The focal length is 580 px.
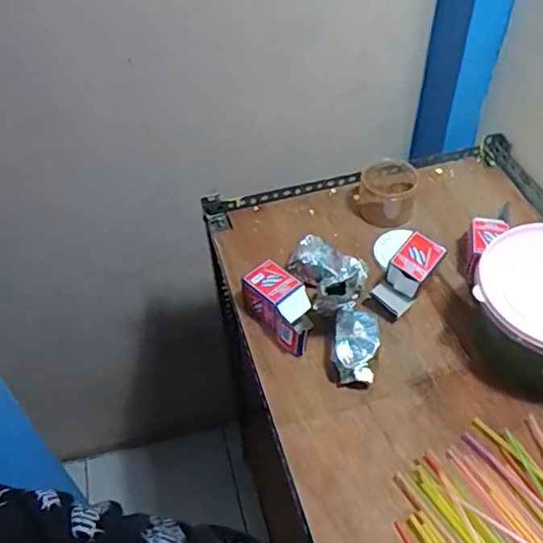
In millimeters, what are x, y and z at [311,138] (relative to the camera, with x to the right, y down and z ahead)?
(86, -289, 1254)

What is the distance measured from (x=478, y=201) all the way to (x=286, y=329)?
41.8cm

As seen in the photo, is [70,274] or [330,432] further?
[70,274]

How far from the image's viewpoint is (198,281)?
1360 millimetres

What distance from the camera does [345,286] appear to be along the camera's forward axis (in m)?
0.695

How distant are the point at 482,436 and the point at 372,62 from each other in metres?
0.757

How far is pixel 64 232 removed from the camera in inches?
47.94

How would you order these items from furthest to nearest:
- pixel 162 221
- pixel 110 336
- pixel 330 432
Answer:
pixel 110 336 > pixel 162 221 > pixel 330 432

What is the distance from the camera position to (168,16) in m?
0.840

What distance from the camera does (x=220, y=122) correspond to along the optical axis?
44.52 inches

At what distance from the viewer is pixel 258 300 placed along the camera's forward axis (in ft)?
2.501

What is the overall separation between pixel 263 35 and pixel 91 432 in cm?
113.5

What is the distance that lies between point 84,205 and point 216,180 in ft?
0.908

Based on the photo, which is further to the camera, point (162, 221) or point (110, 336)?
point (110, 336)

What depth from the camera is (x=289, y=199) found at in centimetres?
94.2

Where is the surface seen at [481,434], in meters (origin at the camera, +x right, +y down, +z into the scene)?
(0.240, 0.186, 0.662)

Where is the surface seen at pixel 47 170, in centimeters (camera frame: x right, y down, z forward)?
(-41.9, -19.0, 108.7)

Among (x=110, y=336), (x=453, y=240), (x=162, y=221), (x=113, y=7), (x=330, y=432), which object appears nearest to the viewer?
(x=330, y=432)

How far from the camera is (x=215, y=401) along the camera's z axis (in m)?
1.591

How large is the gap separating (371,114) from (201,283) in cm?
54.1

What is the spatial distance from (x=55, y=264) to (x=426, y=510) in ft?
3.112

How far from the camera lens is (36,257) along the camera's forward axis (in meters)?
1.235

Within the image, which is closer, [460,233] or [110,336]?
[460,233]
